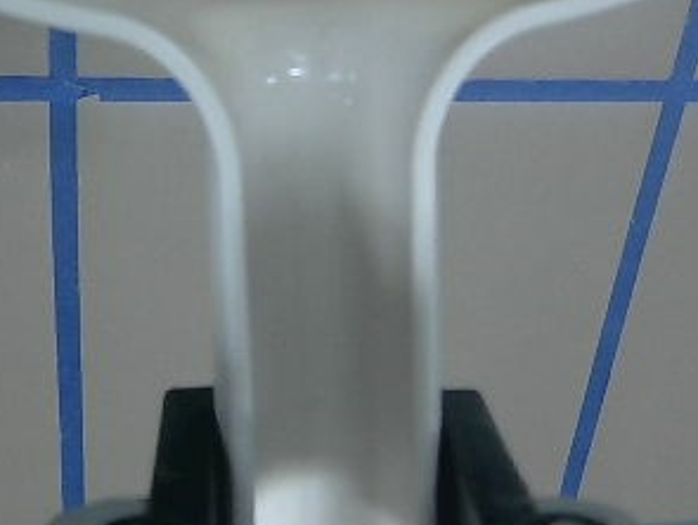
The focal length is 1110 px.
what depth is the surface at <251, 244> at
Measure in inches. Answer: The depth is 5.8 inches.
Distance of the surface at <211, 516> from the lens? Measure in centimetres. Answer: The surface at <211, 516> sits about 13.2 centimetres away.
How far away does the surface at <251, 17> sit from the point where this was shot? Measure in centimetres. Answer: 15.0 centimetres.
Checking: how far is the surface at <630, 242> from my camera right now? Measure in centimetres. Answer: Depth: 47.6 centimetres.
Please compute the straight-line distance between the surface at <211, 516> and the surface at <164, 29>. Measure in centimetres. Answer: I get 6.3 centimetres.
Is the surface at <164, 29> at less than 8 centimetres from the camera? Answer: No.
